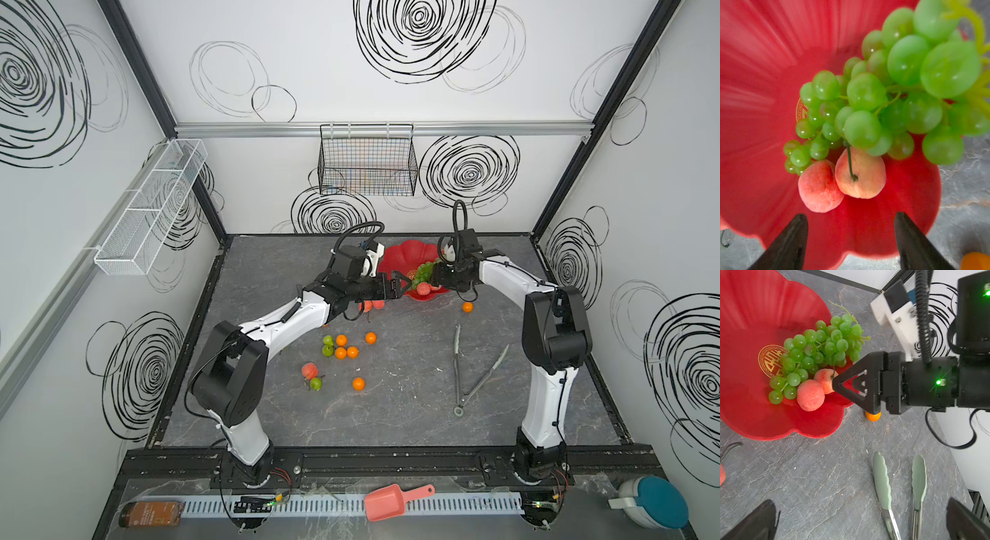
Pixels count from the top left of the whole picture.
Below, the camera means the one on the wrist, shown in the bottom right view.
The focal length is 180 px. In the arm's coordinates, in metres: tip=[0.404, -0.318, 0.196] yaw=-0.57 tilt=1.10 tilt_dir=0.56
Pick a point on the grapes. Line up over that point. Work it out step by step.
Grapes: pixel (817, 350)
Where the gripper would land: (760, 507)
Error right in the image ≈ 0.025 m
Error up in the image ≈ 0.210 m
Image right, in the arm's axes = (cos(yaw), sin(yaw)) = (cos(-0.57), sin(-0.57)) = (0.842, -0.540)
Image up, in the arm's axes = (-sin(yaw), cos(yaw)) = (0.540, 0.842)
Move = error right × image right + error up × image up = 0.025 × (0.842, -0.540) + 0.210 × (0.540, 0.842) = (0.134, 0.163) m
Target = tip + move = (0.404, -0.318) + (0.134, 0.163) = (0.538, -0.155) m
Length of the move = √(0.134² + 0.163²) = 0.211 m
Lined up to begin with (within 0.02 m)? 0.211 ≥ 0.02, so no
